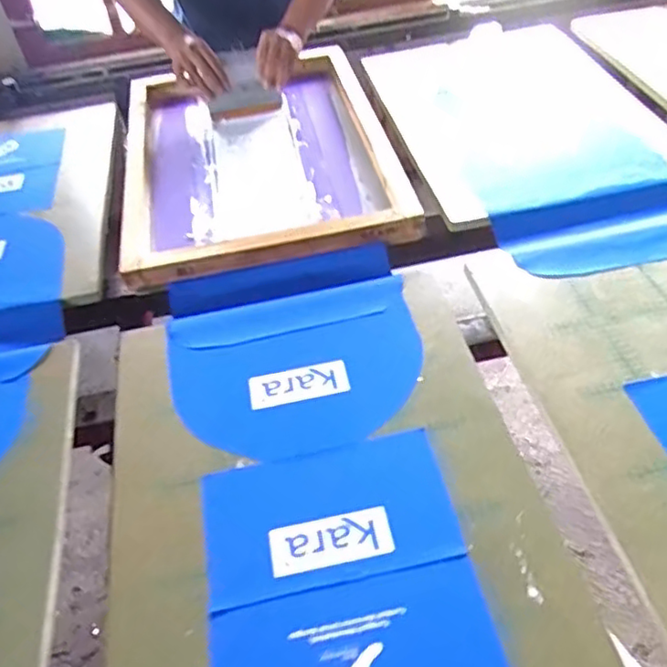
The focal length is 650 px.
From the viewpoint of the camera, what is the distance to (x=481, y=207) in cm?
107.8

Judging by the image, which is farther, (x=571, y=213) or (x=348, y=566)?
(x=571, y=213)

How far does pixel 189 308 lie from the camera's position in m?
0.975

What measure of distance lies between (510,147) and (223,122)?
23.03 inches

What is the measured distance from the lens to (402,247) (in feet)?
3.447

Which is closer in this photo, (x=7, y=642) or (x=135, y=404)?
(x=7, y=642)

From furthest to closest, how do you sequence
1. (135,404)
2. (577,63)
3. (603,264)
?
(577,63) → (603,264) → (135,404)

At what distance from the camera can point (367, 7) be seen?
2.283 m

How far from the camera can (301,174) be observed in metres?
1.175

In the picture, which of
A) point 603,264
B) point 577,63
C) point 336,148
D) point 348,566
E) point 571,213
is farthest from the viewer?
point 577,63

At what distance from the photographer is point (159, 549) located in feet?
2.215

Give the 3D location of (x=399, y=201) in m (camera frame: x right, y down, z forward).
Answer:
(0.107, -0.214, 1.052)

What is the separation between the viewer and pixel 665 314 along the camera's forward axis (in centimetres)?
83.1

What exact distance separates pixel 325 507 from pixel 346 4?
2039 mm

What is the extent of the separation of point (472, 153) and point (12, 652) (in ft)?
3.528

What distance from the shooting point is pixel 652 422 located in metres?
0.724

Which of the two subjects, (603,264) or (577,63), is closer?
(603,264)

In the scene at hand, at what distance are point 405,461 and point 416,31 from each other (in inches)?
48.79

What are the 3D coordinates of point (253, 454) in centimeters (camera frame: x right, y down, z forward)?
(-9.2, 13.9, 74.8)

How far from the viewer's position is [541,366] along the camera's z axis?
78.9cm

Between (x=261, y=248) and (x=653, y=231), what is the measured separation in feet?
1.944

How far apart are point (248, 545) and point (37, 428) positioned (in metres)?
0.321

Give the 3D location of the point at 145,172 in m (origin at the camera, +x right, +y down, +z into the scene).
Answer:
(-0.348, -0.299, 1.204)
